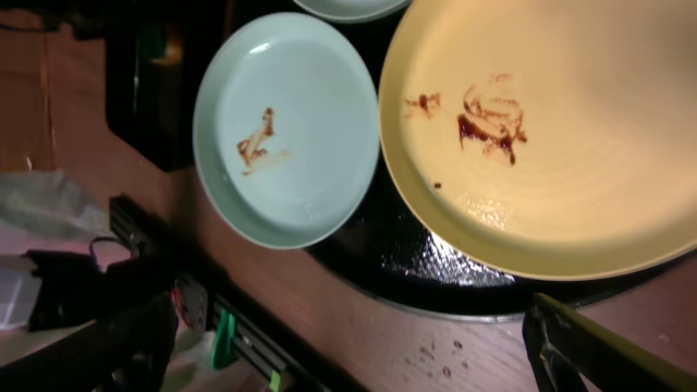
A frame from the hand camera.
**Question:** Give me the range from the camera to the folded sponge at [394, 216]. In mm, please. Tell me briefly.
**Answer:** I can't tell, because I don't see any folded sponge.

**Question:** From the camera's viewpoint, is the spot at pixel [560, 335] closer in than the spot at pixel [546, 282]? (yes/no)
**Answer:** Yes.

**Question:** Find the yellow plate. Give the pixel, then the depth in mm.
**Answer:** [545, 130], 198 millimetres

